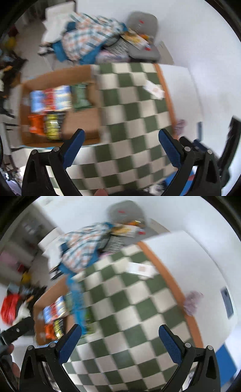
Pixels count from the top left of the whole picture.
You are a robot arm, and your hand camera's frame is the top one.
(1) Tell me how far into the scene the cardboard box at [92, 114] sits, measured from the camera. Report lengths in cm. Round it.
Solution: 34 cm
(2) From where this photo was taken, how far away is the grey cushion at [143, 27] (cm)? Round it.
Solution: 81 cm
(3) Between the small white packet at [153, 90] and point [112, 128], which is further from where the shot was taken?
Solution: the small white packet at [153, 90]
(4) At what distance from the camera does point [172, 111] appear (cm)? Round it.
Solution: 43 cm
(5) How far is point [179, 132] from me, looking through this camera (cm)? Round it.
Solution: 39 cm
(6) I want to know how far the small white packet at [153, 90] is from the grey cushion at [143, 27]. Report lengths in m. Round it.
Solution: 0.86 m
